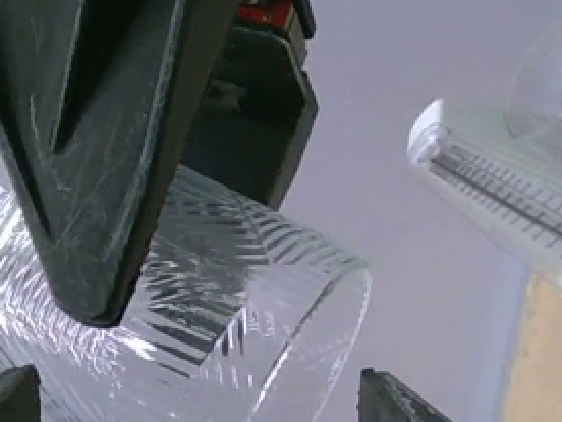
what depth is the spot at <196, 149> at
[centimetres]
It's roughly 23.6cm from the lens.
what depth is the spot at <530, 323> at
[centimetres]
It's roughly 67.5cm from the lens.
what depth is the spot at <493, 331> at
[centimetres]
It's roughly 72.8cm from the lens.
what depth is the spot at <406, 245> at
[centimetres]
It's roughly 72.5cm from the lens.
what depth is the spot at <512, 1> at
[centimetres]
It's roughly 83.1cm from the lens.
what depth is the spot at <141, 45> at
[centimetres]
It's roughly 15.7cm from the lens.
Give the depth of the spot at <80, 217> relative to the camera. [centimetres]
That's 15.1cm.
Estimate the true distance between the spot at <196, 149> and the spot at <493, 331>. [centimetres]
About 55.4cm, straight-line.
